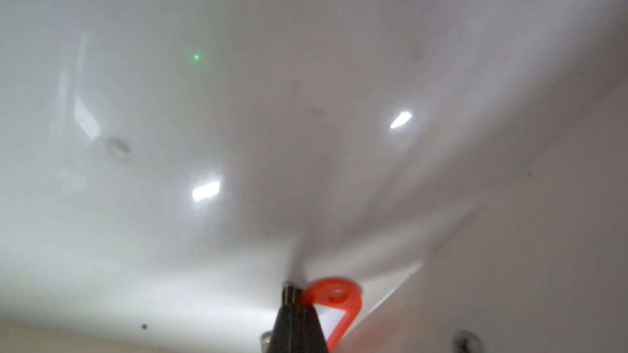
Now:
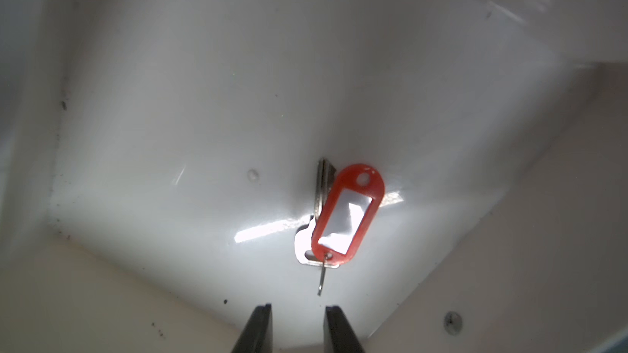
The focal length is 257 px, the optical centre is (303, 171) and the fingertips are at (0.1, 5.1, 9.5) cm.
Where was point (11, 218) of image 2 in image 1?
out of view
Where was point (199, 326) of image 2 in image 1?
out of view
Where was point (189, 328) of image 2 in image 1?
out of view
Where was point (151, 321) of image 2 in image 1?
out of view
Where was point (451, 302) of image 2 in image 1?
[461, 314]
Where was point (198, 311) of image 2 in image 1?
[109, 342]
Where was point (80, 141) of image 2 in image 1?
out of view
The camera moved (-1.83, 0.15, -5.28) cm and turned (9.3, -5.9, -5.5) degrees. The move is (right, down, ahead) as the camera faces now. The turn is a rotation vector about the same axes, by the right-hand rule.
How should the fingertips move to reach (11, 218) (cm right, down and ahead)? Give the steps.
Same point in image 1: out of view, so can't triangulate
Estimated depth ≈ 13.1 cm
Right of the camera = (x − centre x) × depth / focal length = (11 − 303) × 13.1 / 257 = -14.9 cm
Down from the camera = (y − centre y) × depth / focal length = (218 − 171) × 13.1 / 257 = 2.4 cm
Offset = (right, down, depth) − fingertips = (-14.9, 2.4, 13.1) − (0.1, 5.1, 9.5) = (-15.0, -2.7, 3.6) cm
Would the fingertips close on that exact spot? no
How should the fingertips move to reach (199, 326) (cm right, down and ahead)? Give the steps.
Same point in image 1: out of view, so can't triangulate
Estimated depth ≈ 15.1 cm
Right of the camera ≈ -6.1 cm
Down from the camera ≈ 8.5 cm
Offset = (right, down, depth) − fingertips = (-6.1, 8.5, 15.1) − (0.1, 5.1, 9.5) = (-6.2, 3.4, 5.6) cm
Would the fingertips close on that exact spot? no
